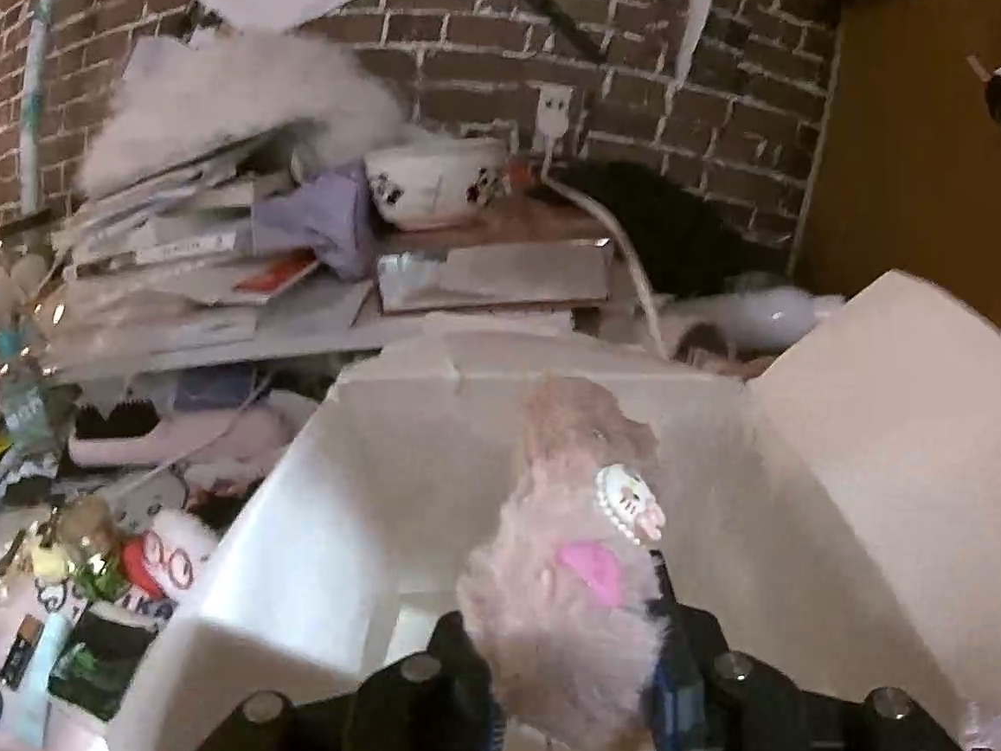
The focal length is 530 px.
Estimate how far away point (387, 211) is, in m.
0.344
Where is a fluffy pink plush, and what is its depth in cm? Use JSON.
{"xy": [566, 641], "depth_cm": 8.1}
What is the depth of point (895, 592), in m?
0.108
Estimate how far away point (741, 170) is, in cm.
62.1
